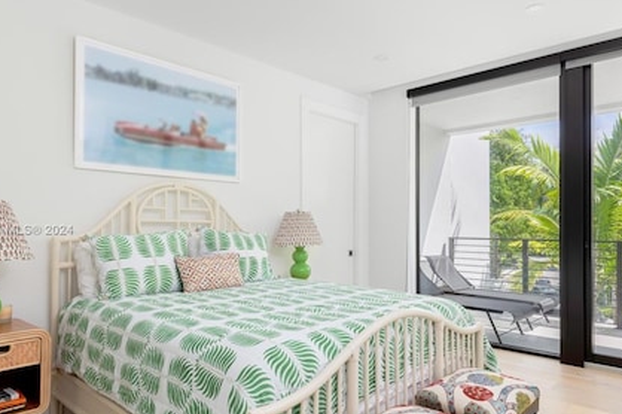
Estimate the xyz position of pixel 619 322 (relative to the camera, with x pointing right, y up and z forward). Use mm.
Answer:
(2445, -911, 3249)

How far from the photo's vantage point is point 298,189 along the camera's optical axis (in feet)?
14.1

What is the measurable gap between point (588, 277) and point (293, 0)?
2.99 m

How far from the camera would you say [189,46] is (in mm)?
3555

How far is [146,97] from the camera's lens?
329 cm

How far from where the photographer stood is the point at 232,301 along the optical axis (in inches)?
96.7

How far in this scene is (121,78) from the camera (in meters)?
3.19

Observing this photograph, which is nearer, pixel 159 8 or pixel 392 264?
pixel 159 8

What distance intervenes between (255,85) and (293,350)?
289 cm

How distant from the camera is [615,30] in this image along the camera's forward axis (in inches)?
122

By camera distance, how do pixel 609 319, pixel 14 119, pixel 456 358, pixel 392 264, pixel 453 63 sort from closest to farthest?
pixel 456 358
pixel 14 119
pixel 609 319
pixel 453 63
pixel 392 264

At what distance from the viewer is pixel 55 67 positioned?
294 centimetres

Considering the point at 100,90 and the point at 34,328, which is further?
the point at 100,90

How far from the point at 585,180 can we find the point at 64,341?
3768mm

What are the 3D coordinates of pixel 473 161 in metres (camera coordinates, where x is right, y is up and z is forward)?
(1.70, 0.47, 4.52)

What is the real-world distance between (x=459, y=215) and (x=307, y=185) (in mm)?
1645

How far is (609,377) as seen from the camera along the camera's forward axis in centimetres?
307

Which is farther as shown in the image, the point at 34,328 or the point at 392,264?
the point at 392,264

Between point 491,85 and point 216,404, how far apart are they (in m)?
3.70

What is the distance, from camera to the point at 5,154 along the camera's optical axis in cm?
273

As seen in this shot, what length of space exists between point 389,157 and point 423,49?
1.38 m

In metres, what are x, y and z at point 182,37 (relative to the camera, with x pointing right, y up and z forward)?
(-0.93, 1.25, 3.52)

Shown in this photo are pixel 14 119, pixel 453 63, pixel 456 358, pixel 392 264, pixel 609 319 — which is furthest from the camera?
pixel 392 264
